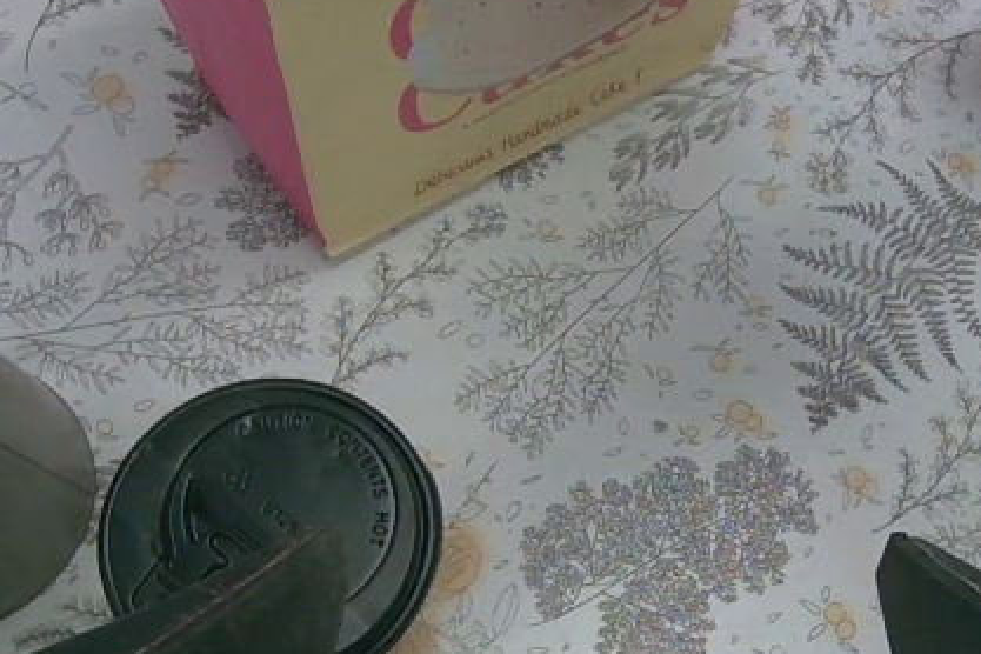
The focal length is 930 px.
> To push the lid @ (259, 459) toward the gripper, which side of it should your hand go on, left or right, as seen from the camera?
left
> In standard image coordinates, is the x value of the lid greater than half the image width?
no
